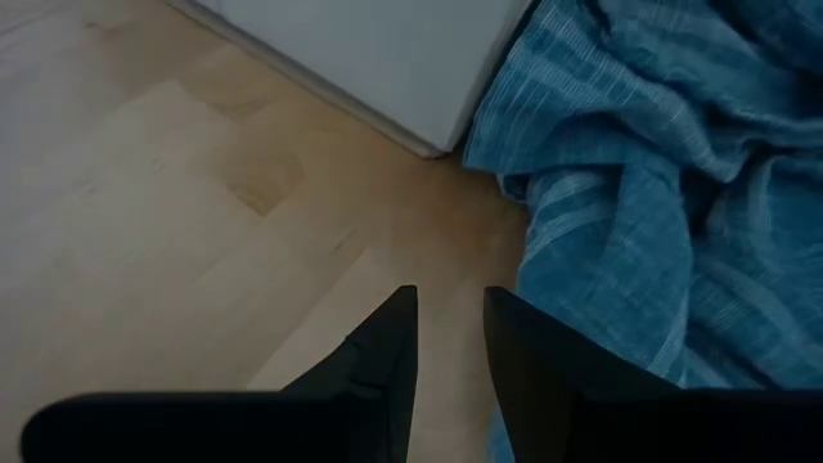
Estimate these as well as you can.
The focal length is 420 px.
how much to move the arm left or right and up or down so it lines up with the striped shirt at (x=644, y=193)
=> right: 7.5 cm and up: 1.8 cm
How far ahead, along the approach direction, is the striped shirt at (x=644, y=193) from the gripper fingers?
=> around 5.4 cm
